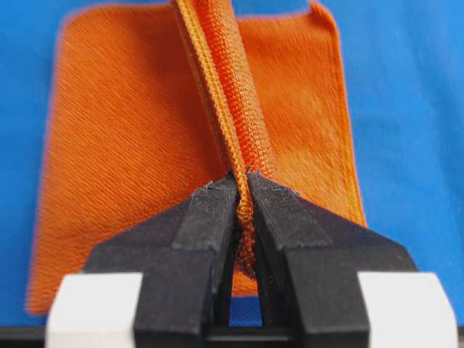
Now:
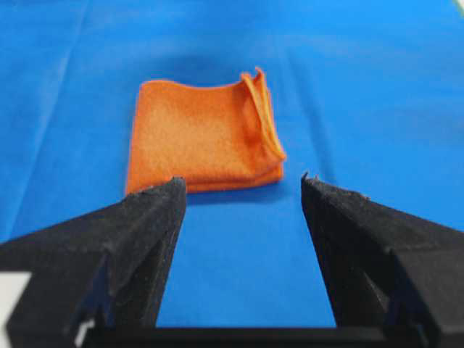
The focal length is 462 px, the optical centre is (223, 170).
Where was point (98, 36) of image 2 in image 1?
out of view
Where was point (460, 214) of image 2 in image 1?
out of view
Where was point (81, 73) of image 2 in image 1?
out of view
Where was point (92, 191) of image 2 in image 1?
out of view
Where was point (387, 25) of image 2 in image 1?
out of view
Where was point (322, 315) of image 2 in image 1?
out of view
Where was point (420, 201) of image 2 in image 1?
out of view
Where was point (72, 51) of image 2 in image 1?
out of view
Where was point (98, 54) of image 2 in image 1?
out of view
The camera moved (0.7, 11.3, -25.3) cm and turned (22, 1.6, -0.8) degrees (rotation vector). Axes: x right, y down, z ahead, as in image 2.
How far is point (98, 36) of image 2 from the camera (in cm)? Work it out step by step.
Same point in image 1: out of view, so can't triangulate
Estimated depth ≈ 60.2 cm
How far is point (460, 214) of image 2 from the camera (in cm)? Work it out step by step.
Same point in image 1: out of view, so can't triangulate
Estimated depth ≈ 38.5 cm
